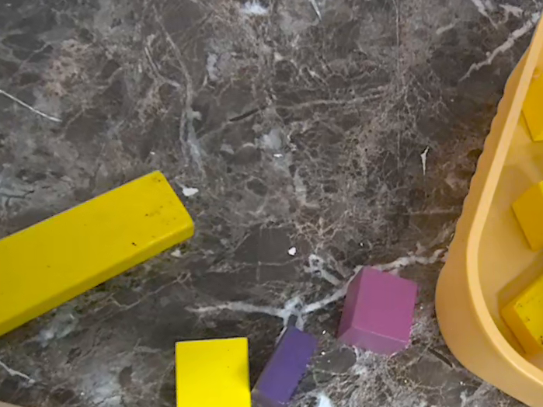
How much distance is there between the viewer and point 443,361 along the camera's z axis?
26.5cm

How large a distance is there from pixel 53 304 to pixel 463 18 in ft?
0.988

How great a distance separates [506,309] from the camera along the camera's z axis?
27.0cm

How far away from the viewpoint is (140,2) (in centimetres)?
32.4

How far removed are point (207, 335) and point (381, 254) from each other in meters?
0.099

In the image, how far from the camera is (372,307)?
24.1cm

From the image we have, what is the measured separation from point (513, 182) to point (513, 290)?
7.0cm

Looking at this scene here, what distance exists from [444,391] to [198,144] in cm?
17.7

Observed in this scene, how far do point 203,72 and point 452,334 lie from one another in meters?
0.187

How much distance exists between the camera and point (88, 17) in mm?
314

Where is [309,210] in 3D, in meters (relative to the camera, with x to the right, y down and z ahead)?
(0.023, 0.004, 0.290)

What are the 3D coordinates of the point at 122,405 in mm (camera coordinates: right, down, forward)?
(-61, 83, 241)

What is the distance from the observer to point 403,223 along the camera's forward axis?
0.969 ft

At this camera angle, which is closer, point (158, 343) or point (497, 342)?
point (497, 342)

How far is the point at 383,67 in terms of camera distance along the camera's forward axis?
13.23 inches

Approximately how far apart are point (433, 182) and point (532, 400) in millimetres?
134

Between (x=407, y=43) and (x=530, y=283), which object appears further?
(x=407, y=43)

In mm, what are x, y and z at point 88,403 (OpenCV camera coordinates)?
(-74, 80, 240)

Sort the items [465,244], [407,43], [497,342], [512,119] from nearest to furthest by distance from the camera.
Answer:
[497,342], [465,244], [512,119], [407,43]

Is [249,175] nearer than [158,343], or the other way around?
[158,343]

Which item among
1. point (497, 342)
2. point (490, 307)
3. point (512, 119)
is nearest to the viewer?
point (497, 342)

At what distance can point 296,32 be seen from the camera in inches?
13.17

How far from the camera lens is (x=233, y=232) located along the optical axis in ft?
0.915
